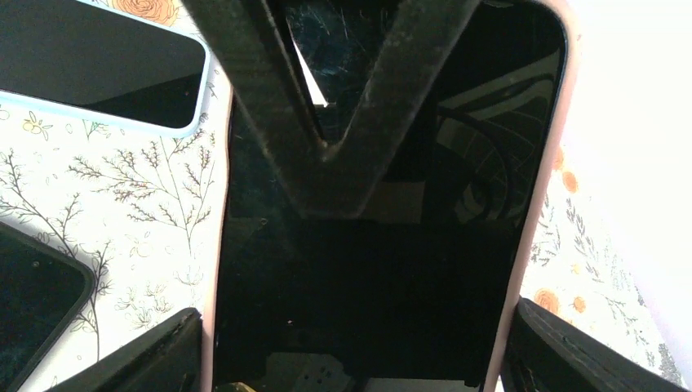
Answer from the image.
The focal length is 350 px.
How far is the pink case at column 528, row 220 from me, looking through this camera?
8.1 centimetres.
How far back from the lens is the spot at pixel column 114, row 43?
22.1 centimetres.
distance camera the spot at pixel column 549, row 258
37.5 centimetres.
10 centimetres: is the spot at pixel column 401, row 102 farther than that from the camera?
No.
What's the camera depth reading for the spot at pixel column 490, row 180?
8.1 centimetres.
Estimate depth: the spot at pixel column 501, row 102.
7.6 centimetres.
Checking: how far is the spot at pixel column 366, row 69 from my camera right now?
7.5 centimetres.
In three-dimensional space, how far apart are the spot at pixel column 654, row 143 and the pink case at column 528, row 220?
40.9 centimetres.
